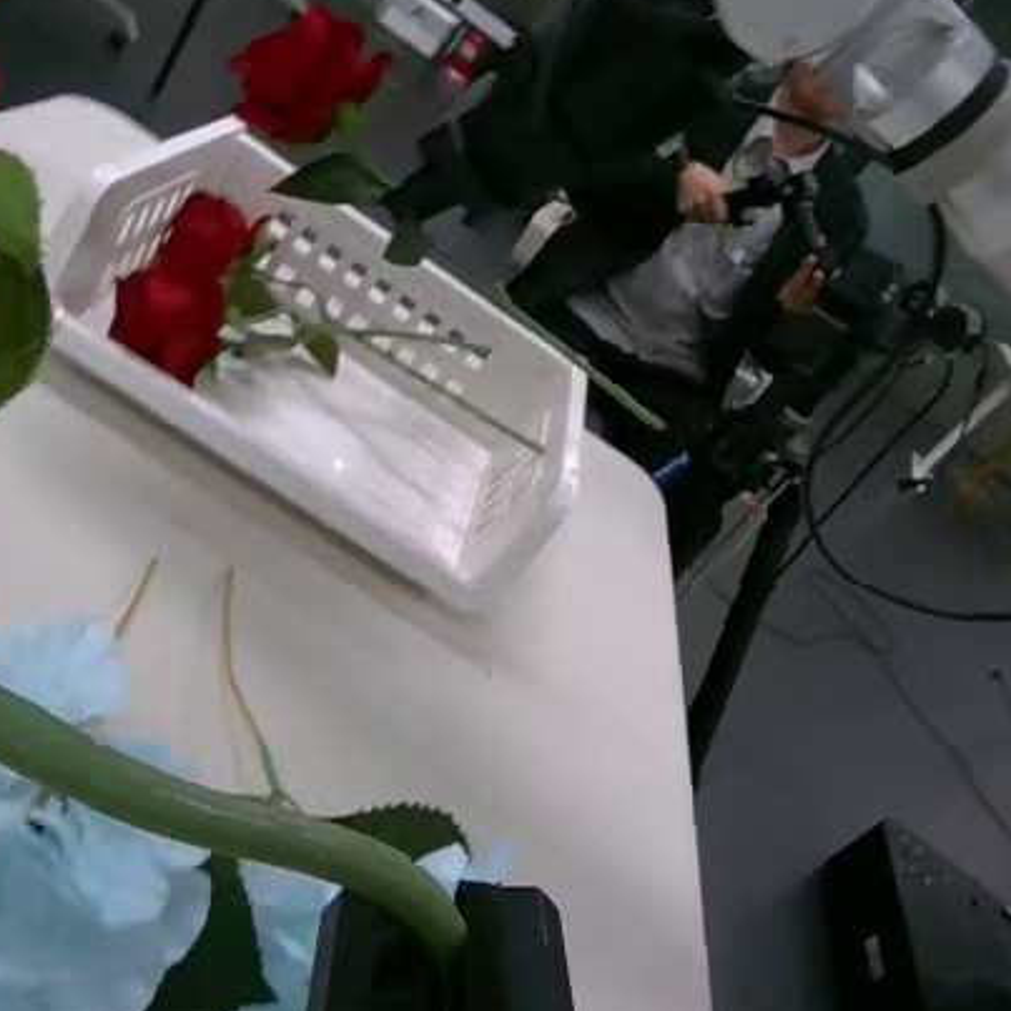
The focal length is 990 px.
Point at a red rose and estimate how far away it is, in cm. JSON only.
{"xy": [151, 314], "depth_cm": 61.6}
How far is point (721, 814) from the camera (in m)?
2.00
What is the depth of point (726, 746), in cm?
220.2
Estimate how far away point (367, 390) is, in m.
0.82
